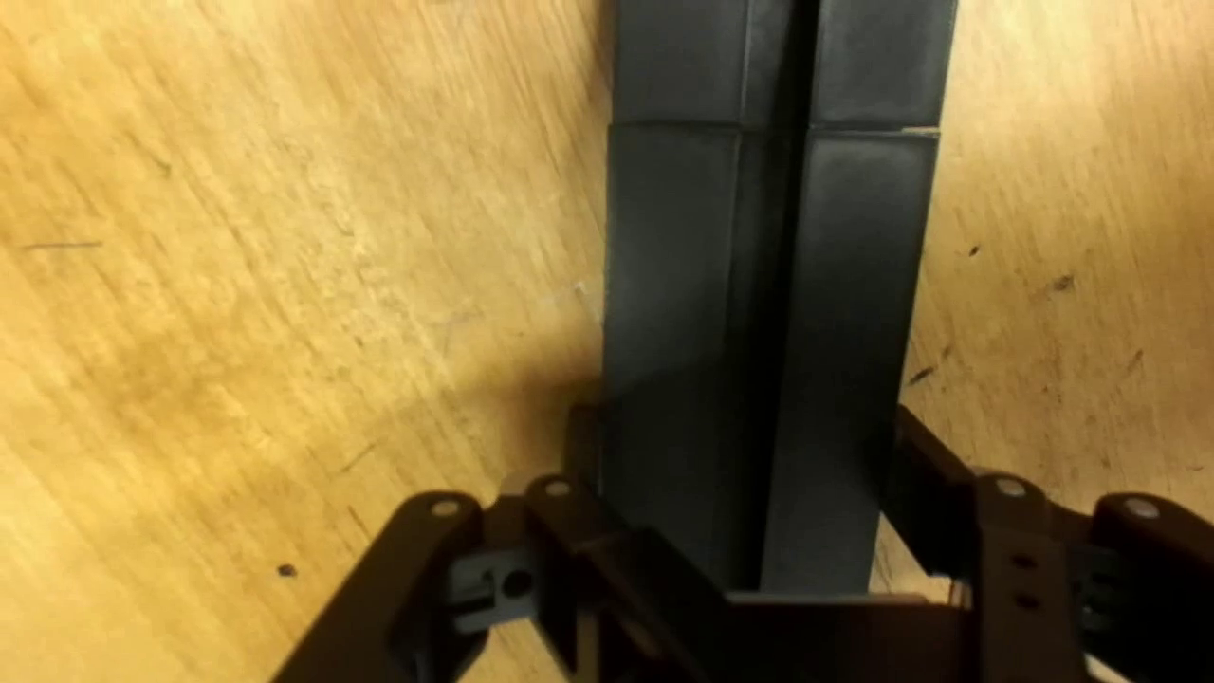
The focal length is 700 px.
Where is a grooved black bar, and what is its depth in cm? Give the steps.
Position in the image: (866, 186)
Opposite edges: (785, 355), (900, 370)
Apparent span = √((900 - 785)² + (370 - 355)²) = 116 px
True span ≈ 2.4 cm
Depth = focal length × true span / apparent span = 700 × 2.4 / 116 = 14.5 cm
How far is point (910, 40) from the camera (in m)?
0.13
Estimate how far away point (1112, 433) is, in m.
0.17
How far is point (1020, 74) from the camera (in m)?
0.14
